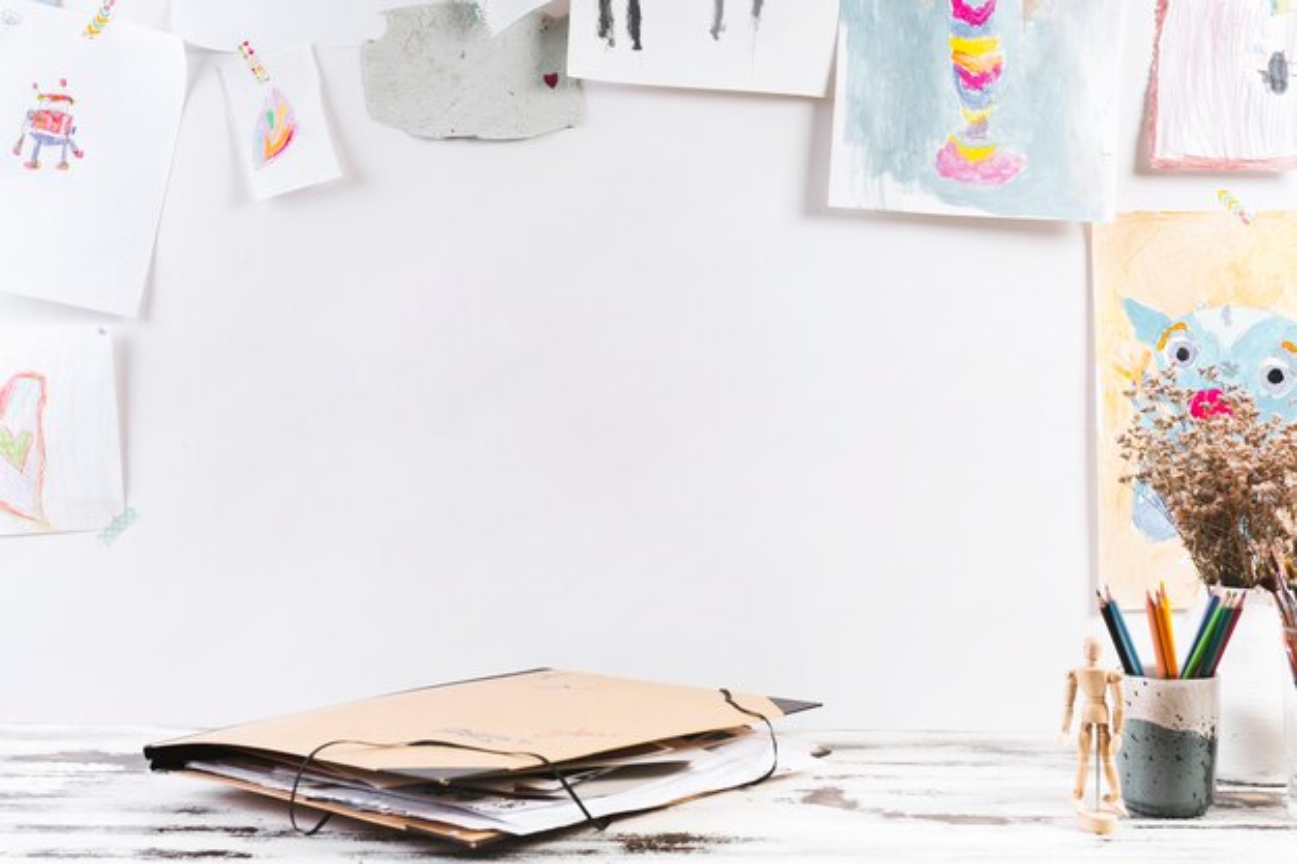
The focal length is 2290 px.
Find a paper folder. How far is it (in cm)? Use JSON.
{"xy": [469, 732], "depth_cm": 138.5}
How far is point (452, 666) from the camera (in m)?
1.688
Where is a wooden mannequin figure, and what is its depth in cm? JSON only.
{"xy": [1097, 738], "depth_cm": 137.5}
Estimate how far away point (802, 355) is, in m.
1.688
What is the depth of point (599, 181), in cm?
168.6
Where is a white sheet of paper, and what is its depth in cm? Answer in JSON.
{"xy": [257, 110], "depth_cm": 168.8}
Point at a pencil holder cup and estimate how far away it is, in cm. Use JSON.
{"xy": [1169, 746], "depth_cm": 138.6}
